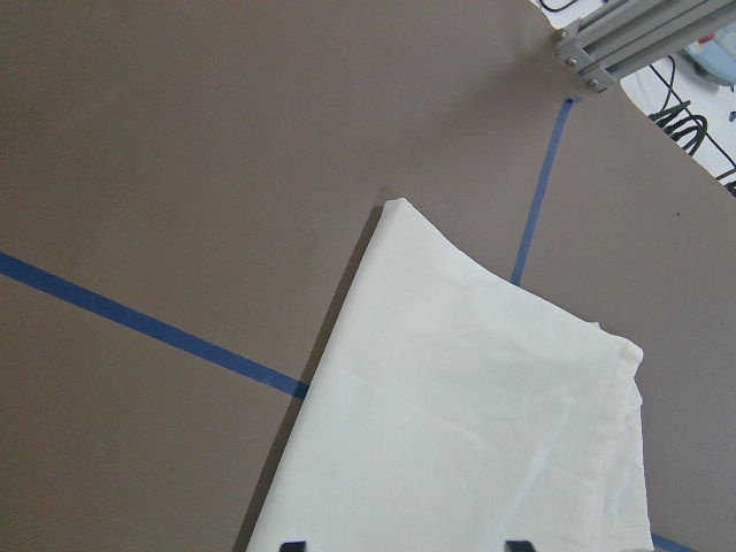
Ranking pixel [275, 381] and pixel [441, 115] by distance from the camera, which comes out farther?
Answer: The more distant is pixel [441, 115].
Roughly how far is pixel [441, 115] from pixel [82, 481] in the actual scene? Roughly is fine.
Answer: roughly 14 inches
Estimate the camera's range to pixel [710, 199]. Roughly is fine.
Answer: About 24 inches.
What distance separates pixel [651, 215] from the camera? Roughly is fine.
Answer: Its depth is about 21 inches.
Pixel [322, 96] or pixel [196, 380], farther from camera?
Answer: That would be pixel [322, 96].
